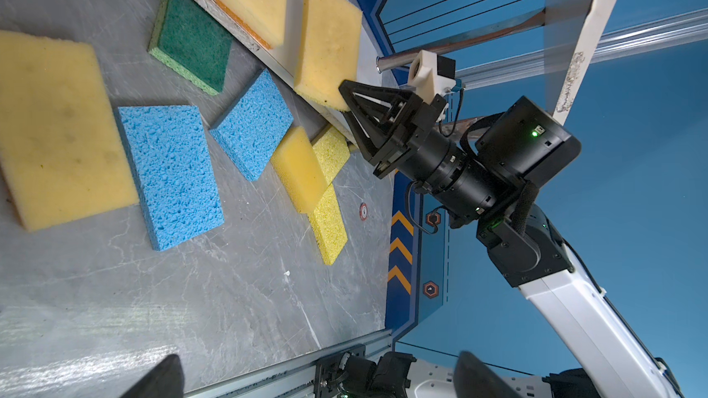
After a 8 centimeters push forward along its pointing axis, is the end effector still shy of the pale sponge near <32, 79>?
Answer:
yes
After a 60 centimeters push forward along its pointing axis, is the end effector still shy of the yellow sponge near <295, 162>?
Answer:
no
After a 30 centimeters push forward along its pointing axis, is the end effector still shy of the dark green sponge near <190, 41>?
Answer:
no
gripper has to go left to reach the yellow sponge near <295, 162>?
Answer:
yes
Please report the left/right offset of the pale sponge near <32, 79> from the gripper. Report lengths in centimetres. Number only. Count right as positive.
Answer:
-18.3
Am I to the right of the dark green sponge near <190, 41>, meaning I should slide left?
Answer:
yes
Find the gripper-frame vertical offset from the pointing axis to the pale sponge near <32, 79>. Report lengths in centimetres. Number only. Positive means up.
Answer:
7.8
